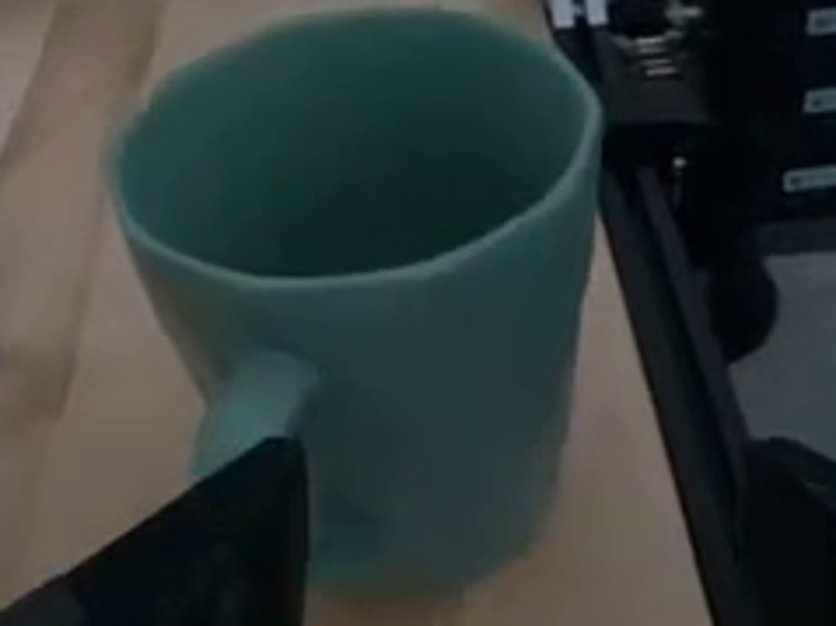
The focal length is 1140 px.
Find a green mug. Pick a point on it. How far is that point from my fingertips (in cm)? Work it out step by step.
Where the fingertips would meet: pixel (546, 502), depth ≈ 11.0 cm
Green mug: pixel (351, 169), depth ≈ 24.4 cm
Forward = object depth - fingertip depth = 24.4 - 11.0 = 13.4 cm
Right of the fingertips ≈ -2.9 cm
Down from the fingertips ≈ -4.8 cm
Distance = sqrt(forward^2 + right^2 + down^2) = sqrt(13.4^2 + (-2.9)^2 + (-4.8)^2) = 14.5 cm
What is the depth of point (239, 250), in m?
0.237
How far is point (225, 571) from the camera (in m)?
0.077
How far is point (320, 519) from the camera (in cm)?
22.3
